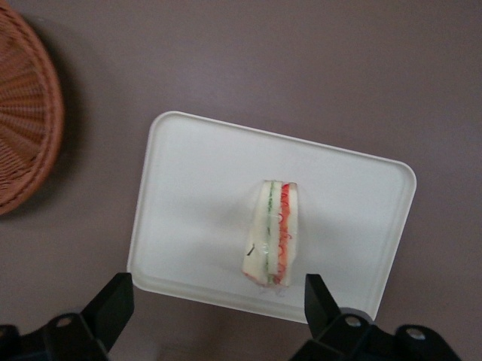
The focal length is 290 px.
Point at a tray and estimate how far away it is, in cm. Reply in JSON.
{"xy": [192, 187], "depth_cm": 41.7}
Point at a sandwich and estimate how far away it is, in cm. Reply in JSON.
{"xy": [275, 233], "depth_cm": 40.3}
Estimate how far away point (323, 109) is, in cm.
40.1
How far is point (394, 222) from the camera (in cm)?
42.1
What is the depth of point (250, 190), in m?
0.418
